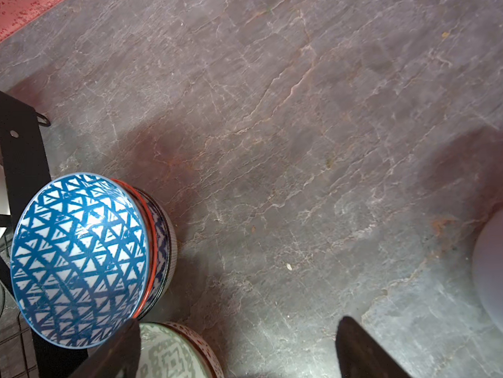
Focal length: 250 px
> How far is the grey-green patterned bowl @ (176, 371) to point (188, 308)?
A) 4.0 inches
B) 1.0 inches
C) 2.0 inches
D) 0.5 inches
C) 2.0 inches
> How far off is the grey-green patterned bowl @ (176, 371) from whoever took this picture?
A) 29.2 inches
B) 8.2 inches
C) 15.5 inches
B) 8.2 inches
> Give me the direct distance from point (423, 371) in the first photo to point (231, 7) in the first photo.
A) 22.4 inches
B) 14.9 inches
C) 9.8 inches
B) 14.9 inches
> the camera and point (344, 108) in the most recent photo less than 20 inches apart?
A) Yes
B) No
A) Yes
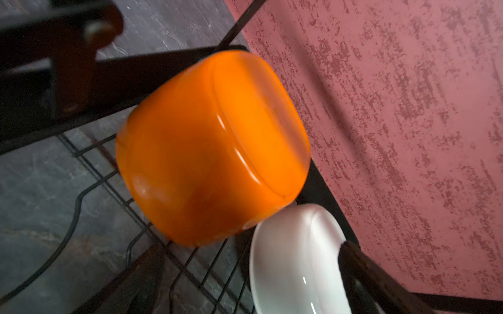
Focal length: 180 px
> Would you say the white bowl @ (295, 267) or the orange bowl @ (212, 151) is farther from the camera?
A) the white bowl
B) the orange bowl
A) the white bowl
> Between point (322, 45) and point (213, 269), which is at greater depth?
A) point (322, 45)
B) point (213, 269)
A) point (322, 45)
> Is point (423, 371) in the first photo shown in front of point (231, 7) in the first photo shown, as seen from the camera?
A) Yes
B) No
A) Yes
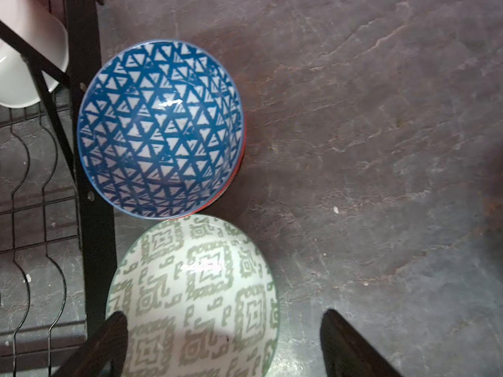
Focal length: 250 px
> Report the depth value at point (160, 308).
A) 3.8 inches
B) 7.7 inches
B) 7.7 inches
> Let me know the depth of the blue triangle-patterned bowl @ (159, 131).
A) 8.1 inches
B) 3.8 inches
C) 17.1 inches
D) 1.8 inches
A) 8.1 inches
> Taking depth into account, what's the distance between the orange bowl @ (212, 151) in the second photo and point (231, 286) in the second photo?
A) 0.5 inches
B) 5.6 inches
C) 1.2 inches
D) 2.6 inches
B) 5.6 inches
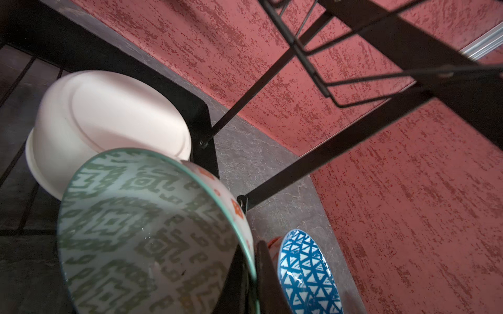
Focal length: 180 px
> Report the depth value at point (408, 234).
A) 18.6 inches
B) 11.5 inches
A) 18.6 inches
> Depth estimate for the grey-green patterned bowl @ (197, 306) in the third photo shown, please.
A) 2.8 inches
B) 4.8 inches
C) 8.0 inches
C) 8.0 inches
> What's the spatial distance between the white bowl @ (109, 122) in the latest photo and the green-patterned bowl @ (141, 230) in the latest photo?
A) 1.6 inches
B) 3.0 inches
B) 3.0 inches
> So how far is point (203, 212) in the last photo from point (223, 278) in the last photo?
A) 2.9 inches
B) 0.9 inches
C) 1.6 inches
C) 1.6 inches
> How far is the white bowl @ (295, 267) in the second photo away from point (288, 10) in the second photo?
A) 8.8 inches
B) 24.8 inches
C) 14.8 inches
C) 14.8 inches
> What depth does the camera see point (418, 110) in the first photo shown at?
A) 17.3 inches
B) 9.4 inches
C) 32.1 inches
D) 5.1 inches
B) 9.4 inches
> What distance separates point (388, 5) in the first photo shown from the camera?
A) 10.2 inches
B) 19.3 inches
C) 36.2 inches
A) 10.2 inches
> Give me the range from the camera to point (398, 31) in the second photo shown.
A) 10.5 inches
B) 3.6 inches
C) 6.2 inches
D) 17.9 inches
A) 10.5 inches
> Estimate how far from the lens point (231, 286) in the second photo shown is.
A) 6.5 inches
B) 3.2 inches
A) 6.5 inches
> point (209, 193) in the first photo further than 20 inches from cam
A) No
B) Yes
A) No
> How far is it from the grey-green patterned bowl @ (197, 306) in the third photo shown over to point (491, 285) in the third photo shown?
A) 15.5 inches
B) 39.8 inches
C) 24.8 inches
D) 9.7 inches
D) 9.7 inches
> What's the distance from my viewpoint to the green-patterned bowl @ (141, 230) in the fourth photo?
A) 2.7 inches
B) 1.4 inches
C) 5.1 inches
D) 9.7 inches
C) 5.1 inches
